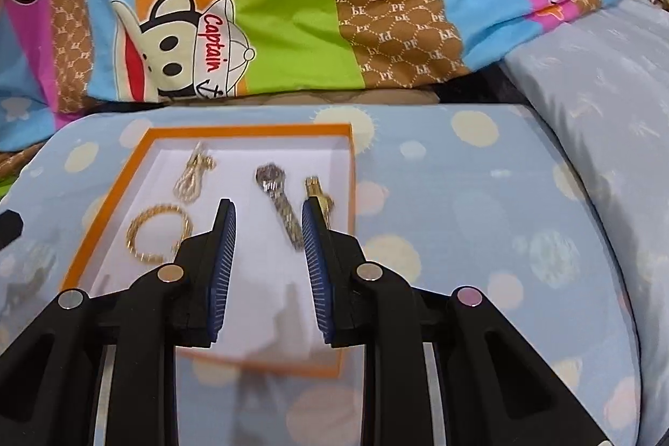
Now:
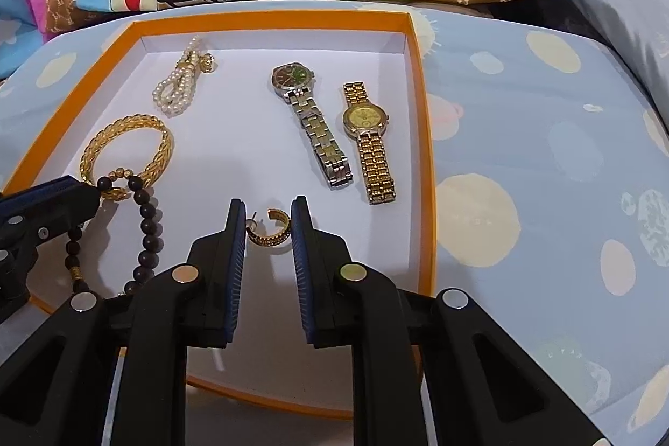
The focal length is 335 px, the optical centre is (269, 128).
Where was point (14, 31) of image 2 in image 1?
[26, 108]
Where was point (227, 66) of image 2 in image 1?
[223, 164]
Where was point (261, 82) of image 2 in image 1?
[248, 178]
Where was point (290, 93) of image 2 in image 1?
[268, 188]
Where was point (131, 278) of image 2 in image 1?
hidden
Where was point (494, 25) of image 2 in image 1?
[426, 112]
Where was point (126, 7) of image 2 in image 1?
[132, 98]
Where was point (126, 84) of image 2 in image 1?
[148, 177]
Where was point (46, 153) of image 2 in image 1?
[99, 232]
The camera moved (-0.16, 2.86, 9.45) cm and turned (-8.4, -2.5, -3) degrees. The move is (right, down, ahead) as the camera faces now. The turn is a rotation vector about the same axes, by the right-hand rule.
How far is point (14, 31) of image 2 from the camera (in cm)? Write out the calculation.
Same point in image 1: (26, 108)
Lens distortion: too large to triangulate
Depth by eye ≈ 43.9 cm
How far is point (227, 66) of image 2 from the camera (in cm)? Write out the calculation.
Same point in image 1: (223, 164)
Lens distortion: small
Corrected for the turn = (223, 164) rotated by (8.4, 2.5, 3) degrees = (237, 113)
Parallax in y = 113 − 66 = 47 px
Pixels from centre = 113 − 128 = -15 px
Depth = (focal length × move down − pixels from centre × move ahead) ÷ parallax = (335 × 2.86 − (-15) × 9.45) ÷ 47 = (958.1 − (-141.75)) ÷ 47 = 1099.85 ÷ 47 = 23.4 cm
